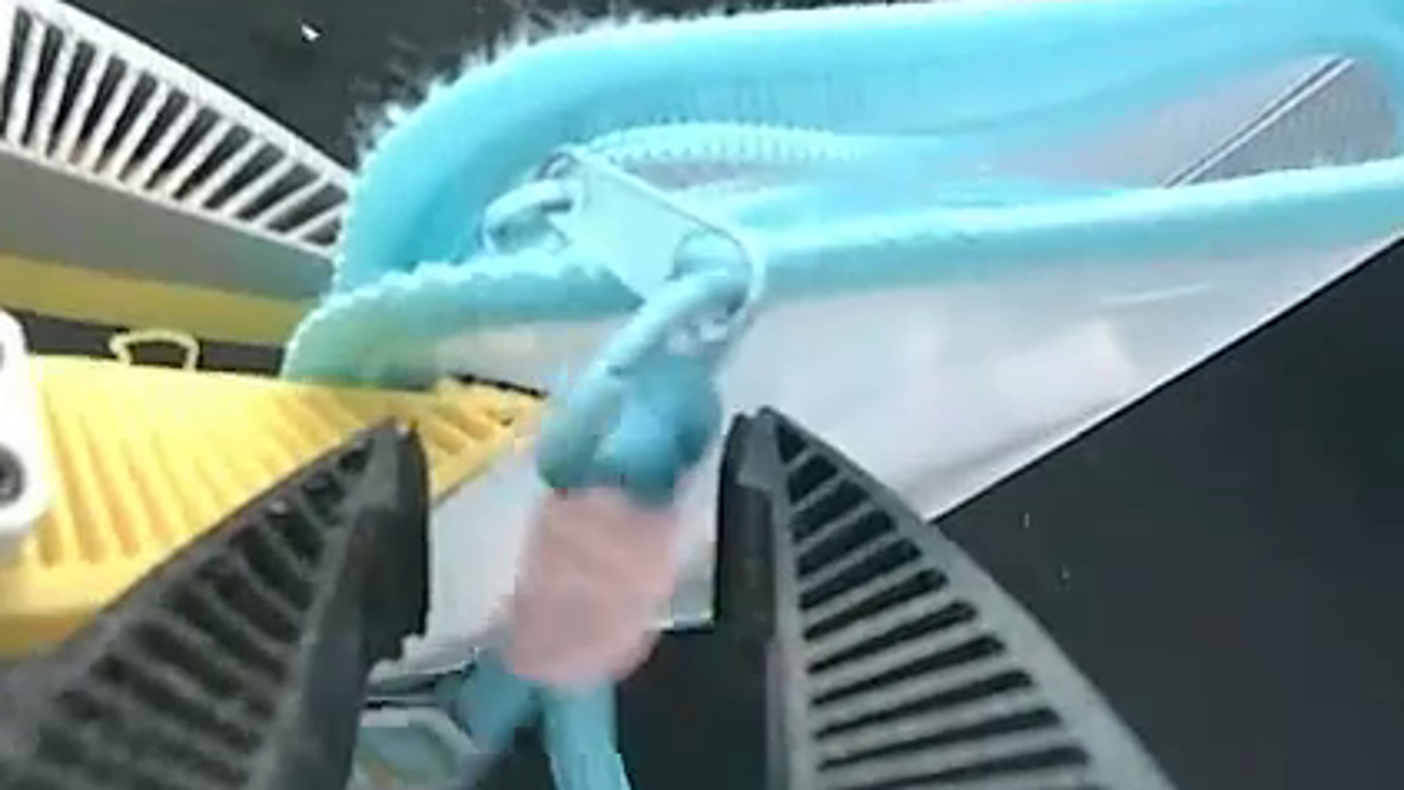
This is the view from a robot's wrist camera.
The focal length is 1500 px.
1. Compared with the left side of the image, does the right side show more or less of the light-blue zip pouch?
more
2. If you slide a sheet of paper up over the printed photo from its bottom edge, which of the pink bead at pixel column 602, row 552 or the light-blue zip pouch gets hidden first?
the pink bead
3. Discarding the one that sits higher in the picture, which of the pink bead at pixel column 602, row 552 or the light-blue zip pouch is kept?
the pink bead
4. Is the strip of image to the left of the light-blue zip pouch wider than the strip to its right?
yes
